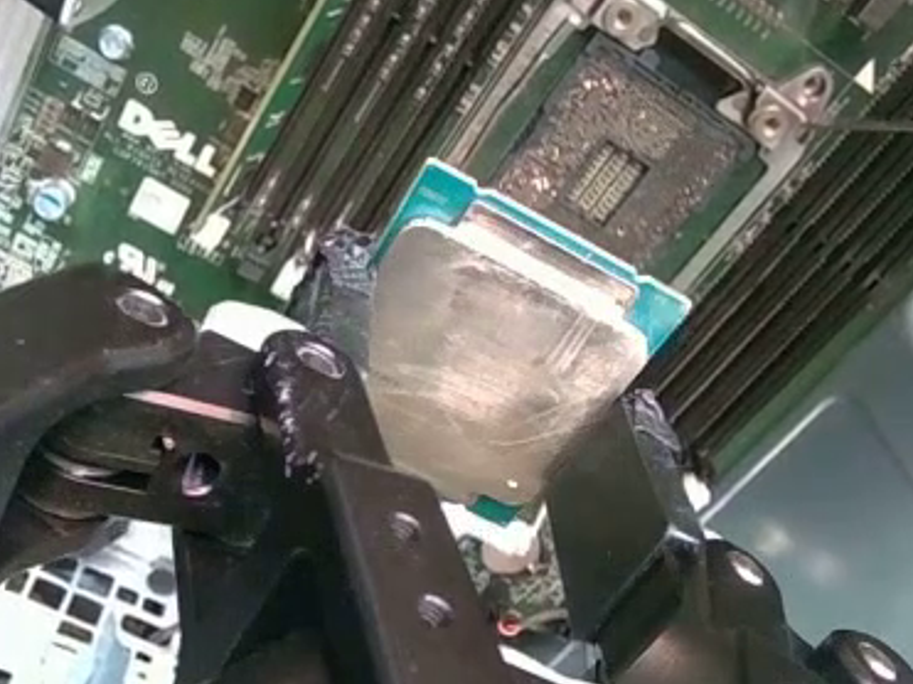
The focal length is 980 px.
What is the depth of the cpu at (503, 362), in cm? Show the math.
Real span ~ 3.9 cm
Opposite edges: (372, 289), (593, 412)
Apparent span = sqrt((593 - 372)**2 + (412 - 289)**2) = 253 px
Distance from the camera = focal length * real span / apparent span = 980 * 3.9 / 253 = 15.1 cm
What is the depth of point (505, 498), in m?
0.162
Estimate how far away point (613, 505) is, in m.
0.138
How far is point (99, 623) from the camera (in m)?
0.324
